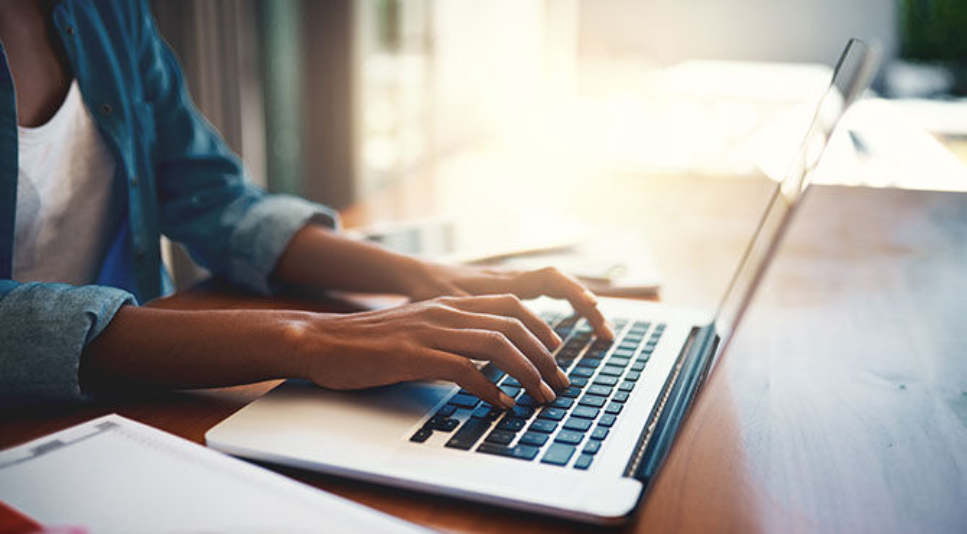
For the log: distance between the laptop near <563, 432> and the laptop keyboard near <566, 413>, in cm? No need to be exact. Reply in plain English.

The laptop near <563, 432> and the laptop keyboard near <566, 413> are 3 cm apart.

What distance is the laptop near <563, 432> from the camera at, in cm? No need to be exact. Reply in plain English.

The laptop near <563, 432> sits 69 cm from the camera.

What distance is the keyboard key near <510, 451> from the camera at, in cm? No need to be exact. Reply in plain English.

The distance from the camera to the keyboard key near <510, 451> is 67 cm.

